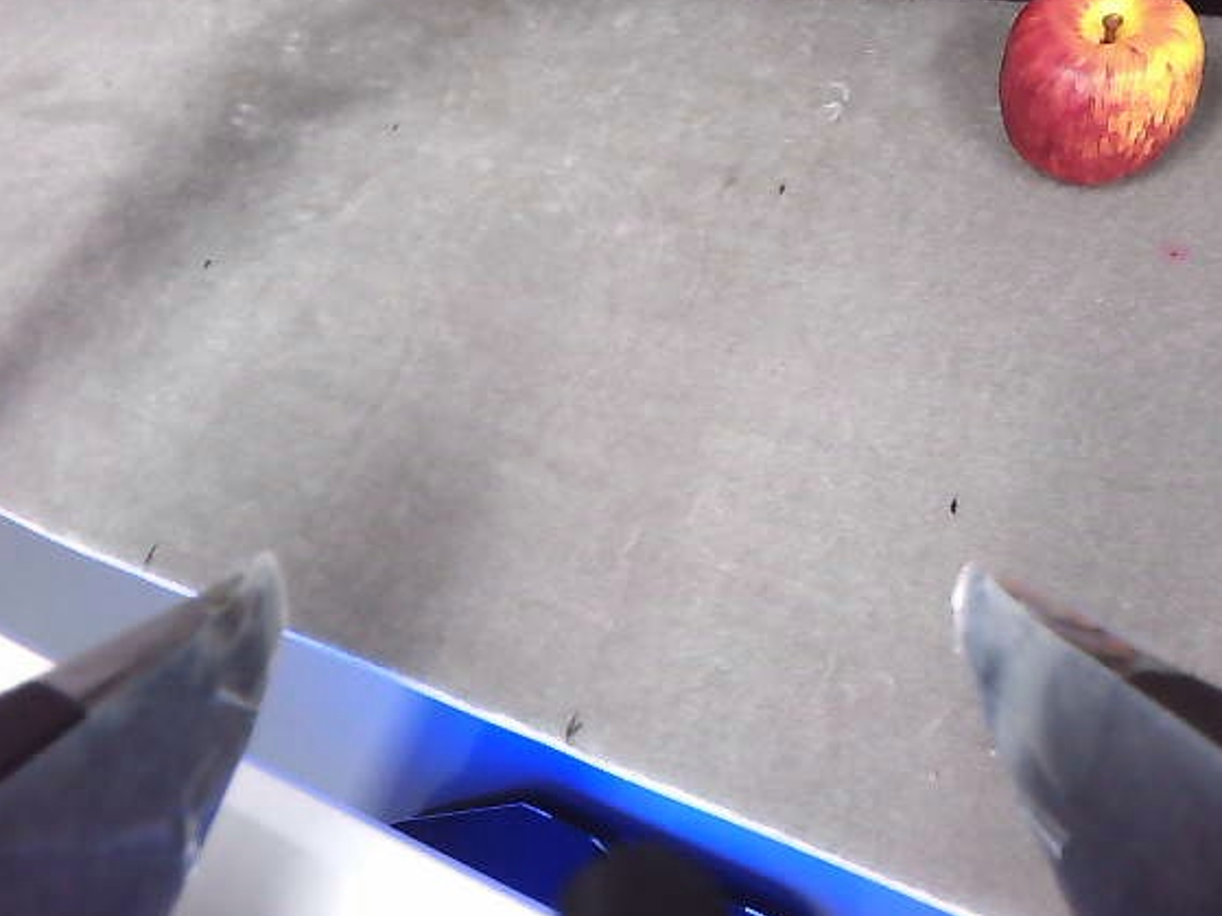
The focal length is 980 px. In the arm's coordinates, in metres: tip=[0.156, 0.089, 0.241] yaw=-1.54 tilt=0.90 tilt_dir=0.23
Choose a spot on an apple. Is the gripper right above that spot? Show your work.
Apple: at (1105, 75)
Where the gripper would land: (781, 806)
Offset right in the picture ≈ 0.135 m
Offset up in the picture ≈ 0.230 m
Picture right, in the arm's axes = (cos(yaw), sin(yaw)) = (cos(-1.54), sin(-1.54)) = (0.031, -1.000)
Picture up, in the arm's axes = (-sin(yaw), cos(yaw)) = (1.000, 0.031)
Move = offset right * picture right + offset up * picture up = 0.135 * (0.031, -1.000) + 0.230 * (1.000, 0.031) = (0.234, -0.128) m
Target = tip + move = (0.156, 0.089) + (0.234, -0.128) = (0.390, -0.039) m
Distance to move = sqrt(0.234^2 + (-0.128)^2) = 0.267 m
Lined up (within 0.02 m)? 0.267 >= 0.02, so no
